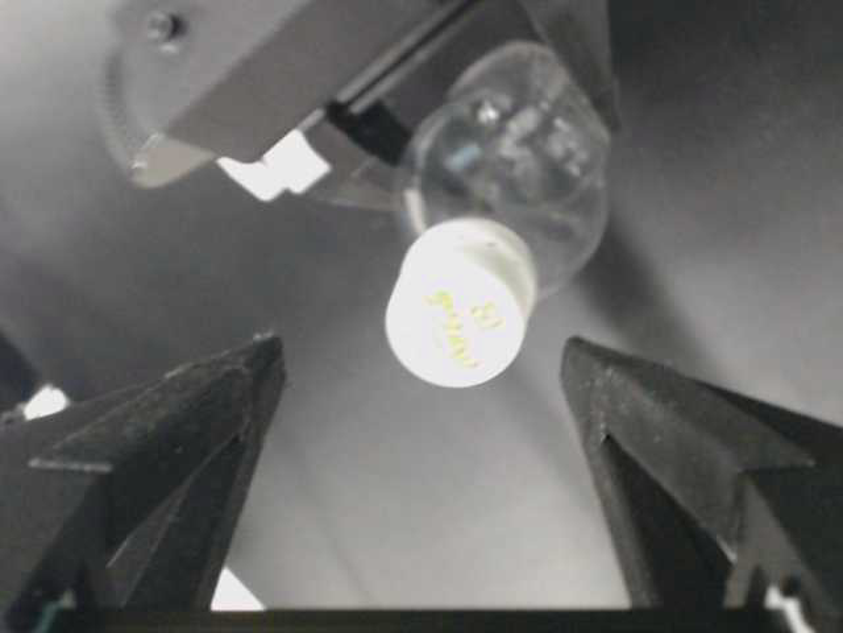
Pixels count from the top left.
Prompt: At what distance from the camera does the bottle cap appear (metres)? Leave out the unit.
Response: 0.188

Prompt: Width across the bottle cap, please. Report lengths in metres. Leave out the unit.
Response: 0.031

